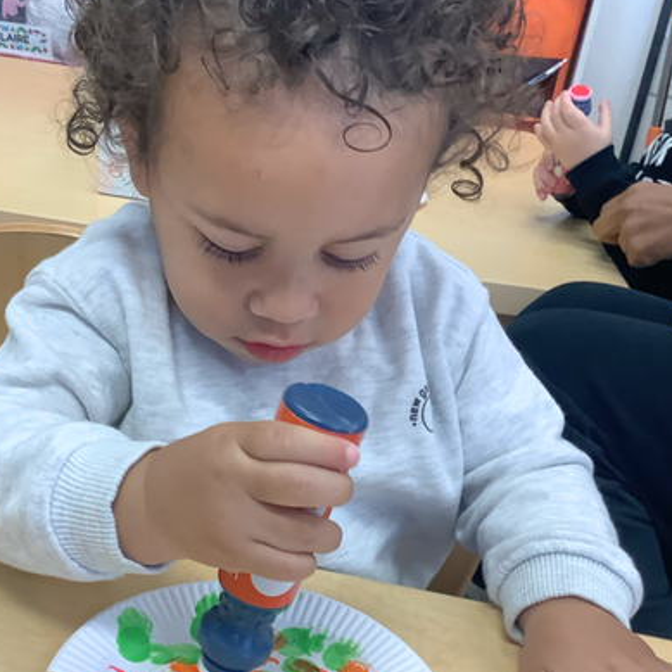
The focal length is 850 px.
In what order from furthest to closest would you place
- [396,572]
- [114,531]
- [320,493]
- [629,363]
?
[629,363], [396,572], [114,531], [320,493]

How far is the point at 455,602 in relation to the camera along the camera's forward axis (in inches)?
23.8

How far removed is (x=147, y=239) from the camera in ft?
2.31

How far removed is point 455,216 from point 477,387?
24.3 inches

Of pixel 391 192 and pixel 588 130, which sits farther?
pixel 588 130

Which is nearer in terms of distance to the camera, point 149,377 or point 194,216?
point 194,216

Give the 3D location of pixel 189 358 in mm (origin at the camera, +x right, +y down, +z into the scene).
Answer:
(-124, 19, 709)

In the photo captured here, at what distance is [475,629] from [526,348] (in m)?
0.51

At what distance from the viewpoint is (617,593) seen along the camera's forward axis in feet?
1.96

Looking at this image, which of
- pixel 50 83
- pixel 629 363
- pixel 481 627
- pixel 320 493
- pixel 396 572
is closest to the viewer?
pixel 320 493

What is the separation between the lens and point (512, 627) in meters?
0.59

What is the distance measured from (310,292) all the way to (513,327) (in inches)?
22.9

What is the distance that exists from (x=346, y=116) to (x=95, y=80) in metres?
0.26

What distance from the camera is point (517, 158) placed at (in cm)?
169

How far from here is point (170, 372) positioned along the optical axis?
2.26 feet

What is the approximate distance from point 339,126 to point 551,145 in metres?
0.99

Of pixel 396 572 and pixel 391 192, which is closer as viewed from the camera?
pixel 391 192

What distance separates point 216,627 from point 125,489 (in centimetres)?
10

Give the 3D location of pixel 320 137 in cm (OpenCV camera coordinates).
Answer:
(-1, -12, 50)

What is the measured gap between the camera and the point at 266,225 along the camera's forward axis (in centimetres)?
51

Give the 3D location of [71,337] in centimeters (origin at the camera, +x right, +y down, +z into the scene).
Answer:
(-21, 0, 65)

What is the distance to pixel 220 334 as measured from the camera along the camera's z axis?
2.01 feet

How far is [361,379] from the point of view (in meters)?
0.75
